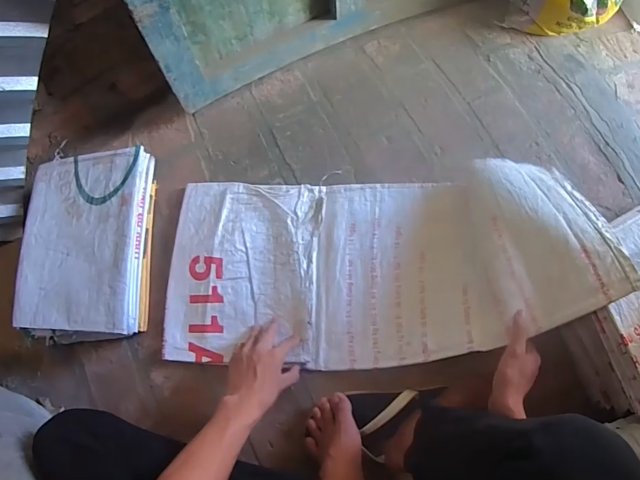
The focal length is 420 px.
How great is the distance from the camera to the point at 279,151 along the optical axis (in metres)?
0.778

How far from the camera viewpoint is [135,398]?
0.647 metres

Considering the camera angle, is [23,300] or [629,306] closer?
[629,306]

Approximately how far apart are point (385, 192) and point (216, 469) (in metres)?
0.528

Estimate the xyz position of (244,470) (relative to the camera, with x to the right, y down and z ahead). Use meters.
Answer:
(-0.096, 0.279, 0.454)

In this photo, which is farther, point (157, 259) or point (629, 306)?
point (157, 259)

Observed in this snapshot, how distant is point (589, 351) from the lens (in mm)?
534

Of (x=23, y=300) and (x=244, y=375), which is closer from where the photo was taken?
(x=244, y=375)

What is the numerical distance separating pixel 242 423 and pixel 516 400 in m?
0.353

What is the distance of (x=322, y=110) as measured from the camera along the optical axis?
808mm

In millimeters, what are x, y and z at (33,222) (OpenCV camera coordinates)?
(-541, -45, 661)

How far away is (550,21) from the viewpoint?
78.5 centimetres

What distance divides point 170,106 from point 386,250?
1.743 ft

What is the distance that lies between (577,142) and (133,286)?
907 mm

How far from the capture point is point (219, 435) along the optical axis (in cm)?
45.3

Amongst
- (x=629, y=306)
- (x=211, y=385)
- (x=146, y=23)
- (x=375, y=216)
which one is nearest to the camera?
(x=629, y=306)

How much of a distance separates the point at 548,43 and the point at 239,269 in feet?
2.908

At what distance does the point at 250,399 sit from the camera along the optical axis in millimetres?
523

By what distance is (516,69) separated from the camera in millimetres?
820

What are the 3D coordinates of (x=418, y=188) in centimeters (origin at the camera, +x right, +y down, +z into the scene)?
(17.6, -9.3, 73.9)

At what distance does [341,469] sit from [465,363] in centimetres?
26.6

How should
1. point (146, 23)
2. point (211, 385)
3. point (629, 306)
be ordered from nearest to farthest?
point (629, 306), point (146, 23), point (211, 385)

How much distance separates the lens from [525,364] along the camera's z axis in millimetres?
483
